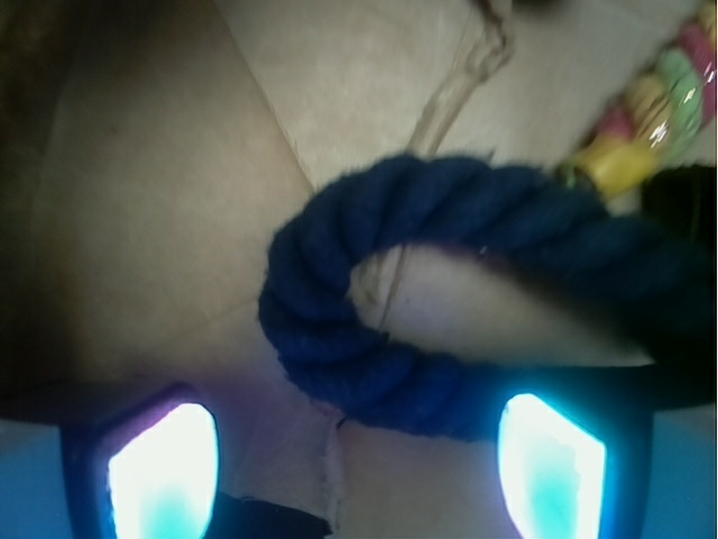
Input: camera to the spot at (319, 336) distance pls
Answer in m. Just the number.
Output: 0.066
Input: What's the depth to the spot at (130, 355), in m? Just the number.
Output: 0.089
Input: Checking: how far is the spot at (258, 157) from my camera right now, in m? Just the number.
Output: 0.082
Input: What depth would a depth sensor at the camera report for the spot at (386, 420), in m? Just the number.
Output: 0.071
